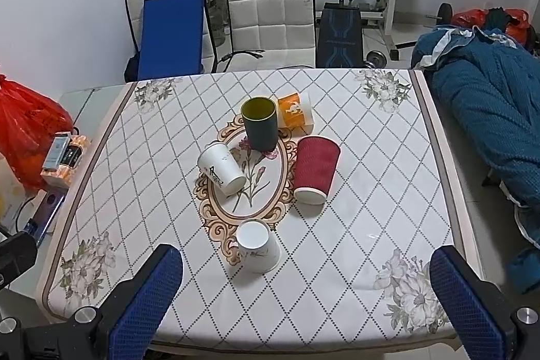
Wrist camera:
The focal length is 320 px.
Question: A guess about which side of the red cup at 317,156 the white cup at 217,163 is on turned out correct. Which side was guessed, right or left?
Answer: left

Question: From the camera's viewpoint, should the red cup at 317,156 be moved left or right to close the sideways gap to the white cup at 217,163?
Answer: left

